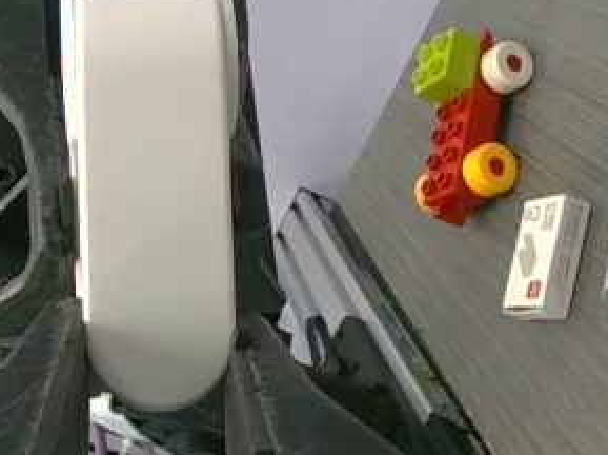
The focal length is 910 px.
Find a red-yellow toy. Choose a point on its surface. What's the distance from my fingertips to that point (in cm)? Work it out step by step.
Where the fingertips would meet: pixel (163, 330), depth ≈ 14.9 cm
Red-yellow toy: pixel (476, 70), depth ≈ 51.6 cm
Forward = object depth - fingertip depth = 51.6 - 14.9 = 36.7 cm
Right of the fingertips ≈ 17.0 cm
Down from the fingertips ≈ -10.5 cm
Distance = √(forward² + right² + down²) = √(36.7² + 17.0² + (-10.5)²) = 41.8 cm
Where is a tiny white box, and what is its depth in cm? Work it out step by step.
Pixel: (552, 232)
Edge pixels: (533, 318), (559, 194)
Span in pixels = √((559 - 533)² + (318 - 194)²) = 127 px
Actual span ≈ 5.9 cm
Depth = focal length · actual span / span in pixels = 910 · 5.9 / 127 = 42.3 cm
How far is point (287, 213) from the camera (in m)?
0.807
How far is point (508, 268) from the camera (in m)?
0.470
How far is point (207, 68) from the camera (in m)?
0.128
